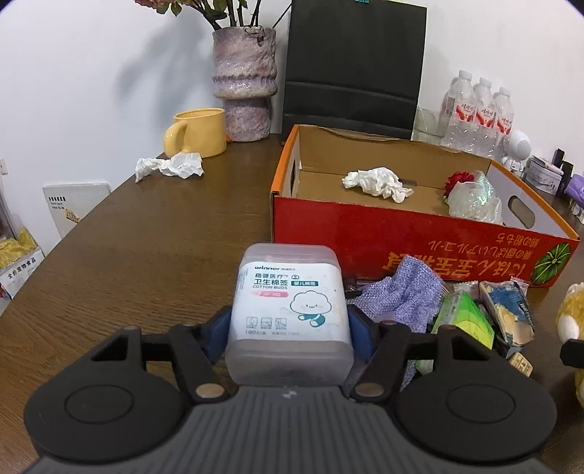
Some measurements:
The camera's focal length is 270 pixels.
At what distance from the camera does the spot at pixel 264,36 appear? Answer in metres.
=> About 0.393 m
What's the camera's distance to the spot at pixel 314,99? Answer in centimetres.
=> About 45.5 cm
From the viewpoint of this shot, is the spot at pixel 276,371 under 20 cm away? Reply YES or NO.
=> YES
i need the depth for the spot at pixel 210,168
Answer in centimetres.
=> About 40.8 cm
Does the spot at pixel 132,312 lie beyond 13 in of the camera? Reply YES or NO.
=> NO
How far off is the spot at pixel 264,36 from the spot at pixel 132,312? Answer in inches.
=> About 19.3 in
